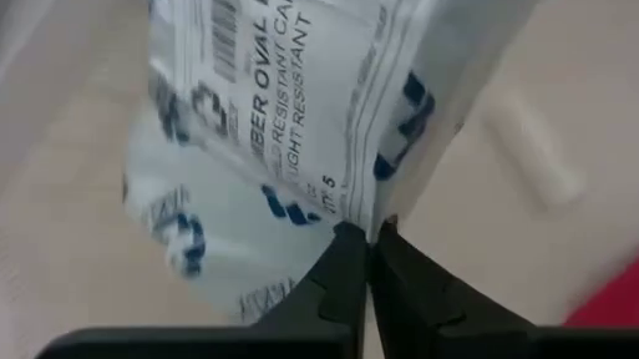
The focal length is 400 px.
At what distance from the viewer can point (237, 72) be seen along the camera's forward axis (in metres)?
0.116

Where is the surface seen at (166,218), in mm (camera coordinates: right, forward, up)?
(-54, 145, -14)

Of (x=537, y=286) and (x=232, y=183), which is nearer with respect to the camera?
(x=232, y=183)

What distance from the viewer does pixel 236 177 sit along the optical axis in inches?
5.24

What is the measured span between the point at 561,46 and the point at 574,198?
12.2 cm

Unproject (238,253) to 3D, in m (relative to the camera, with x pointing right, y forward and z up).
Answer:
(-0.027, 0.136, -0.025)

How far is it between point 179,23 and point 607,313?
0.290 m

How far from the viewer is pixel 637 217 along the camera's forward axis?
25.4cm

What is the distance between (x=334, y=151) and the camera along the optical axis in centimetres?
10.9

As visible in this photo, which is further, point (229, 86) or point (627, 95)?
point (627, 95)

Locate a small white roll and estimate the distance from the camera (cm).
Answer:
(533, 156), 29.6 cm

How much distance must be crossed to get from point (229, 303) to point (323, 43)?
0.093 metres

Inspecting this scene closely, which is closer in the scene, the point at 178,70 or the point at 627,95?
the point at 178,70

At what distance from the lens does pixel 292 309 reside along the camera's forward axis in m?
0.063

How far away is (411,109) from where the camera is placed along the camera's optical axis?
9.6cm

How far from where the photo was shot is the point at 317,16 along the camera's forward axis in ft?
0.318

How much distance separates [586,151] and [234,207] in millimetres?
263

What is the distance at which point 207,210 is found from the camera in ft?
0.454

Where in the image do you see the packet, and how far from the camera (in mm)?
(292,94), 109 mm
